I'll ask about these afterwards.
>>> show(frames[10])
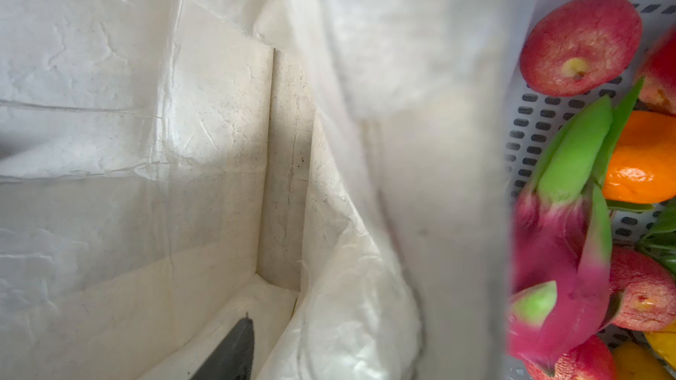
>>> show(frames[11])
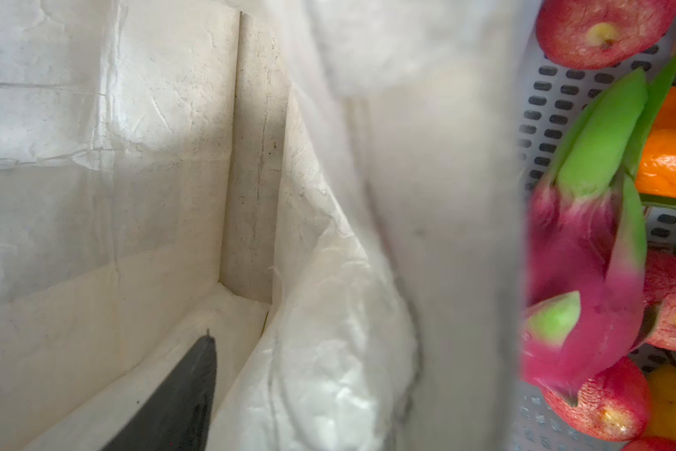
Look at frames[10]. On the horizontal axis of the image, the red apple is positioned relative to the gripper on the right.
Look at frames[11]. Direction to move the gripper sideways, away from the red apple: left.
